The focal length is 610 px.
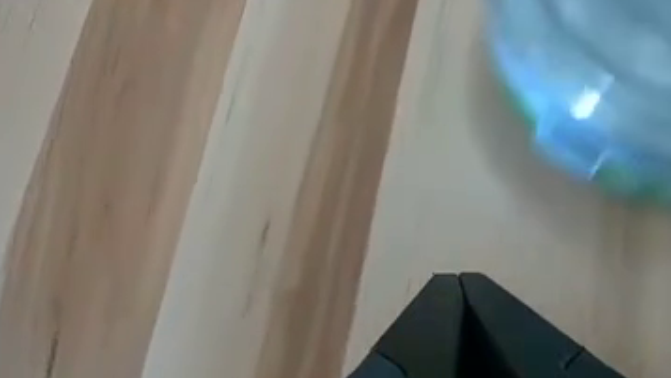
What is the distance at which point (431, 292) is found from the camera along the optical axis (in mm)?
94

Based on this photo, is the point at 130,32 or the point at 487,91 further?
the point at 130,32

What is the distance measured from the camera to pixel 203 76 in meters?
0.155

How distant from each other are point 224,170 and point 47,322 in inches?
2.08

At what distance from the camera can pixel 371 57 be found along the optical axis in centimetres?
14.6

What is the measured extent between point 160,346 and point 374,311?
0.048 metres

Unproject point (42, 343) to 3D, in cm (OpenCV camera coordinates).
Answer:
(-6.6, 3.5, 14.6)

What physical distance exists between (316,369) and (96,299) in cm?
5.4

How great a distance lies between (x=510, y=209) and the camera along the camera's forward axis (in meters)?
0.128

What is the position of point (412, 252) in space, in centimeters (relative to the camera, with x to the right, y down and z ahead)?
(1.7, 1.4, 13.0)

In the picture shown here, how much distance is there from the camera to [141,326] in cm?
14.1

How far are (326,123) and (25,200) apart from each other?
7.6cm

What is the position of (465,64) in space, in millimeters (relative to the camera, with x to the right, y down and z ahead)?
(30, -29, 139)

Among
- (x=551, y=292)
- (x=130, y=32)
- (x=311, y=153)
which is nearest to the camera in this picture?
(x=551, y=292)

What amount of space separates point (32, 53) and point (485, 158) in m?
0.122

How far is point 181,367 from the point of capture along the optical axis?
13.6cm

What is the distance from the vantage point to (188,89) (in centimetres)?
15.5

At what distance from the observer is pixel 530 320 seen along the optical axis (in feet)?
0.267

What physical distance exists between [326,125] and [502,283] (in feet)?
0.178

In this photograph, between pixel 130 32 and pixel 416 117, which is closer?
pixel 416 117

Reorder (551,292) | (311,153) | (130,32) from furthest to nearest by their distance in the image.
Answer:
(130,32) > (311,153) > (551,292)

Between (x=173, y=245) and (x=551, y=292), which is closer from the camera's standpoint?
(x=551, y=292)

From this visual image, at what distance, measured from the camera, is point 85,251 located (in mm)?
150
